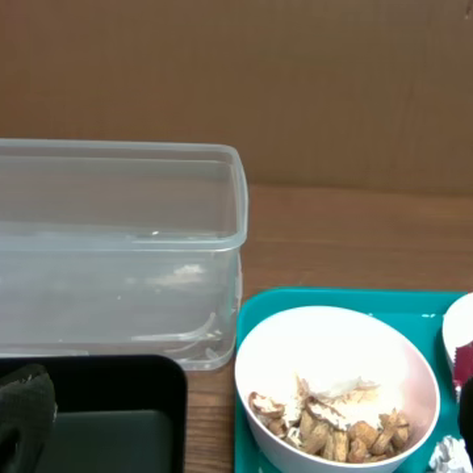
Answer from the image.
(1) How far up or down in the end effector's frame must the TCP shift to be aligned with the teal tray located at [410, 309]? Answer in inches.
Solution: Move 6.0 in down.
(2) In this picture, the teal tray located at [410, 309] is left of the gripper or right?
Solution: Confirmed: right.
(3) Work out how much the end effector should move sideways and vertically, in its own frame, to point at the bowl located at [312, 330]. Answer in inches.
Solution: It's 1.5 in to the right and 4.8 in down in the gripper's frame.
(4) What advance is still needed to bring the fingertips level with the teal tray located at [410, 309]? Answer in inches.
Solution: 9.6 in or so.
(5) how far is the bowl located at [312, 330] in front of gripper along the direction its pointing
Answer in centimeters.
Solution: About 17.5 cm.
